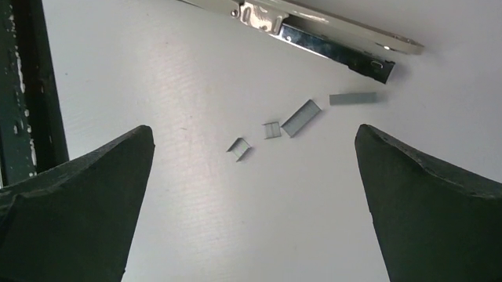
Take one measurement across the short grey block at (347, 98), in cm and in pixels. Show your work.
Actual size ≈ 3.7 cm
Edge pixels: (329, 100), (376, 97)
Size in pixels = √((376 - 329)² + (100 - 97)²) = 47 px
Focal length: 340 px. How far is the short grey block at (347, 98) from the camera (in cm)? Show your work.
Depth = focal length × actual size / size in pixels = 340 × 3.7 / 47 = 26.8 cm
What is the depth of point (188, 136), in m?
0.31
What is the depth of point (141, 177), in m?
0.13
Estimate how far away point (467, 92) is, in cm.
25.0
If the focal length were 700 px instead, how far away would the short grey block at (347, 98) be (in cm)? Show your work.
Depth = focal length × actual size / size in pixels = 700 × 3.7 / 47 = 55.1 cm
